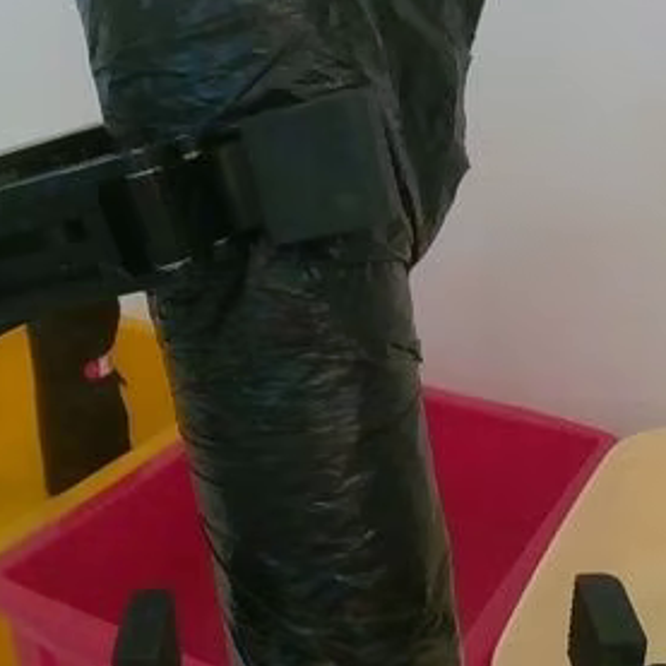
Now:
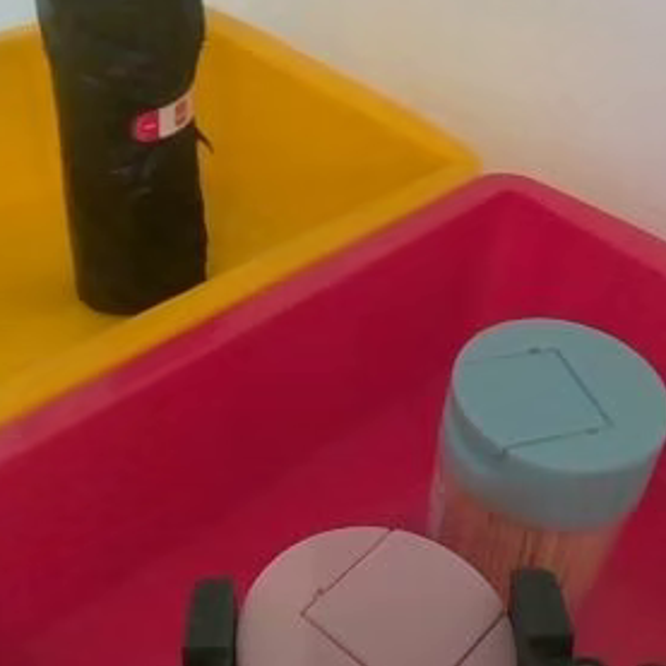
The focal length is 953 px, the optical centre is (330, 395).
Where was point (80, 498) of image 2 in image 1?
[115, 553]
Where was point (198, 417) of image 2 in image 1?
[169, 505]
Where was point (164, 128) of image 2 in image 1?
[103, 370]
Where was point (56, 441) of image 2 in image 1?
[104, 512]
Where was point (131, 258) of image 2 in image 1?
[87, 456]
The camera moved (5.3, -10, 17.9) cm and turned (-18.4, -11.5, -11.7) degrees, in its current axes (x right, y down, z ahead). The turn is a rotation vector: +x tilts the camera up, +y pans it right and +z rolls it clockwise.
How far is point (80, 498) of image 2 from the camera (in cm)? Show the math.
In image 1: (115, 553)
Lens distortion: small
Without the rotation = (115, 553) rotated by (18.4, 11.5, 11.7) degrees = (314, 219)
Parallax in y = 219 - 498 = -279 px
Pixels from centre = 219 - 395 = -176 px
Depth = (focal length * move down - pixels from centre * move ahead) / parallax = (953 * (-10) - (-176) * 17.9) / (-279) = (-9530 - (-3150.4)) / (-279) = -6379.6 / (-279) = 22.9 cm
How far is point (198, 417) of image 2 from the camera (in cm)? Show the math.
In image 1: (169, 505)
Lens distortion: small
Without the rotation = (169, 505) rotated by (18.4, 11.5, 11.7) degrees = (374, 182)
Parallax in y = 182 - 417 = -235 px
Pixels from centre = 182 - 395 = -213 px
Depth = (focal length * move down - pixels from centre * move ahead) / parallax = (953 * (-10) - (-213) * 17.9) / (-235) = (-9530 - (-3812.7)) / (-235) = -5717.3 / (-235) = 24.3 cm
